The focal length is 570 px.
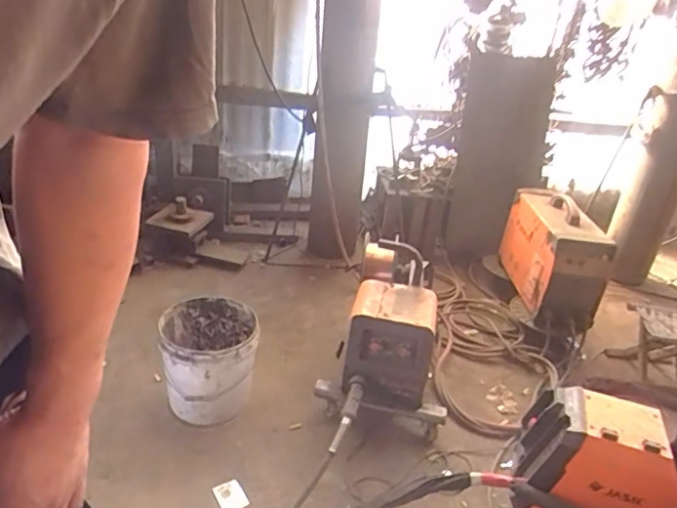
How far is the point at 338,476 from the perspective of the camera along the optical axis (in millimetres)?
1389

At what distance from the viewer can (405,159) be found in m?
2.511

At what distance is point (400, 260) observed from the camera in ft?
6.237

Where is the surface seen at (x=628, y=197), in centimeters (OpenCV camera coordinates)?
(119.6, -23.1, 233.1)

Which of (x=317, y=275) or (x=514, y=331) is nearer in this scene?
(x=514, y=331)

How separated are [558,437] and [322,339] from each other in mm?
848

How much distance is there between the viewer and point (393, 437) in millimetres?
1496

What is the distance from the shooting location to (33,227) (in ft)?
1.369

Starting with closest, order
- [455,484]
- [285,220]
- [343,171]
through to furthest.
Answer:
[455,484]
[343,171]
[285,220]

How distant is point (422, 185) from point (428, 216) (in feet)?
0.548

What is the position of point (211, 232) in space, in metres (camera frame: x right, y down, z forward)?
(-0.525, -0.087, 2.333)

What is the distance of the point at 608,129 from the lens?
2.454m

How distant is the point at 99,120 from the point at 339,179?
1.797 metres

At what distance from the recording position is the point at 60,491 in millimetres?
477

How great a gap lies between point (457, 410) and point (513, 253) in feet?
2.193

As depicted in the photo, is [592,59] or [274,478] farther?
[592,59]

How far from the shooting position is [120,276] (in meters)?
0.448

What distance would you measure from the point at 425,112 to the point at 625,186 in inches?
34.99

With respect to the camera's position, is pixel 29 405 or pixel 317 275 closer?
pixel 29 405

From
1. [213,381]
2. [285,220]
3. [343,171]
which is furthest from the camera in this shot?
[285,220]

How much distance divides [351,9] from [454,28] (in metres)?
0.633

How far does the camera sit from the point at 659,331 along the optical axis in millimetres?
1724

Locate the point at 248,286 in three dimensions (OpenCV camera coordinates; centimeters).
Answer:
(-33.4, 12.1, 209.1)
